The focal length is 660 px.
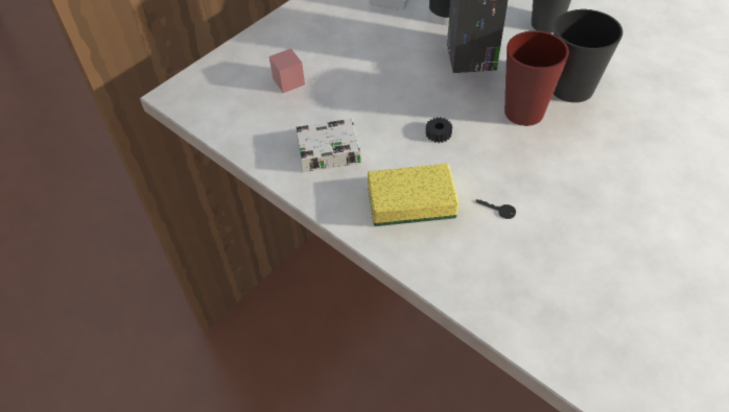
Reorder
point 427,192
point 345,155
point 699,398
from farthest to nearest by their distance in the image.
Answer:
point 345,155 > point 427,192 > point 699,398

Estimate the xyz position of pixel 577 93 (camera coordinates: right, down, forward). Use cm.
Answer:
(30.4, -16.2, 95.7)

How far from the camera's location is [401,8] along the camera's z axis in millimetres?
1130

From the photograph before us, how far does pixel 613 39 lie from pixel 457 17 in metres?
0.216

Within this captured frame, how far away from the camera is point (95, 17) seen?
1051 millimetres

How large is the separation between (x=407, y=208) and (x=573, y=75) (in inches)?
12.56

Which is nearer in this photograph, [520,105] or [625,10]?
[520,105]

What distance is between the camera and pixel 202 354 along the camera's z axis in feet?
5.784

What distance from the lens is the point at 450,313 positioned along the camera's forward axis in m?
0.764

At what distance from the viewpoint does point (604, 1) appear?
1126mm

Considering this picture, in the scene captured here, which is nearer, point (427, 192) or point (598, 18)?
point (427, 192)

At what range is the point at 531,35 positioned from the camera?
90.4 cm

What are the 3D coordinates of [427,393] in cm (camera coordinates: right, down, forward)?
(15.9, 47.3, 167.9)

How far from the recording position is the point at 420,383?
66.81 inches

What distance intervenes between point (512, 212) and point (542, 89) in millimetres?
173

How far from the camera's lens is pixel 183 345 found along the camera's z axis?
1.780 metres

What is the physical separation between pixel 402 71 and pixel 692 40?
1.506ft

